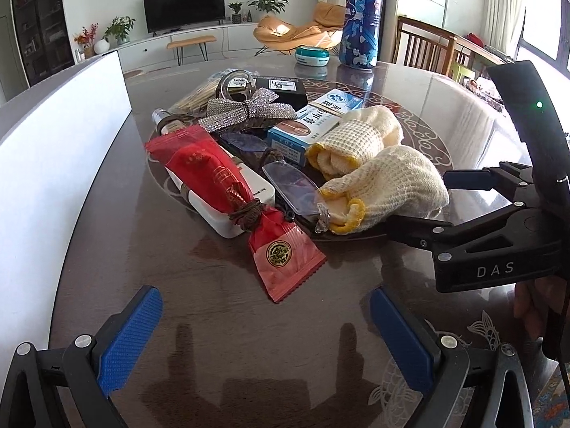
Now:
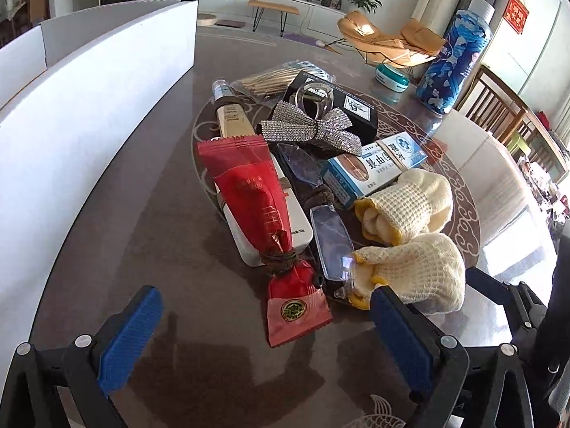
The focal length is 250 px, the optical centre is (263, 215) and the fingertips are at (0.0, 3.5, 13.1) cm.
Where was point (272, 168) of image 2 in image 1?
[212, 143]
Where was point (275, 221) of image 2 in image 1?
[228, 177]
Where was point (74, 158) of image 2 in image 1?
[47, 201]
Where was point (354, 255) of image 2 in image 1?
[319, 191]
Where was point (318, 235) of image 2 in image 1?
[278, 185]
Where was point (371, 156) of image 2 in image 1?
[307, 115]
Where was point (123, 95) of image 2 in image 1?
[77, 144]
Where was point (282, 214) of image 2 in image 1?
[235, 173]
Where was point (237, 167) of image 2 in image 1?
[182, 148]
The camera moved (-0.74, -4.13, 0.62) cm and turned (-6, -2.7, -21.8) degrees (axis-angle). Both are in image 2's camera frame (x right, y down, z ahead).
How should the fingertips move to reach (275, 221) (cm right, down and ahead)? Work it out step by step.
Match in image 1: (228, 177)
Lens distortion: small
Without the rotation = (228, 177) rotated by (6, 2.7, 21.8) degrees = (261, 142)
Disparity in y = 142 - 221 = -79 px
Pixels from centre = 142 - 215 = -73 px
Depth = (focal length * move down - pixels from centre * move ahead) / disparity = (250 * (-4.13) - (-73) * 0.62) / (-79) = (-1032.5 - (-45.26)) / (-79) = -987.24 / (-79) = 12.5 cm
Right of the camera = (x - centre x) * depth / focal length = (275 - 263) * 12.5 / 250 = 0.6 cm
Down from the camera = (y - centre y) * depth / focal length = (221 - 215) * 12.5 / 250 = 0.3 cm
From the fingertips = (right, down, depth) - fingertips = (0.6, 0.3, 12.5) - (0.0, 3.5, 13.1) = (0.6, -3.2, -0.6) cm
Between the fingers? no
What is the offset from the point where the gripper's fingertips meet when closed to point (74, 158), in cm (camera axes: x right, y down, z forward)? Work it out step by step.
Match in image 1: (47, 201)
Lens distortion: too large to triangulate
Estimated depth ≈ 13.0 cm
Right of the camera ≈ -12.8 cm
Down from the camera ≈ -3.9 cm
From the fingertips = (right, down, depth) - fingertips = (-12.8, -3.9, 13.0) - (0.0, 3.5, 13.1) = (-12.8, -7.4, -0.1) cm
Between the fingers? no
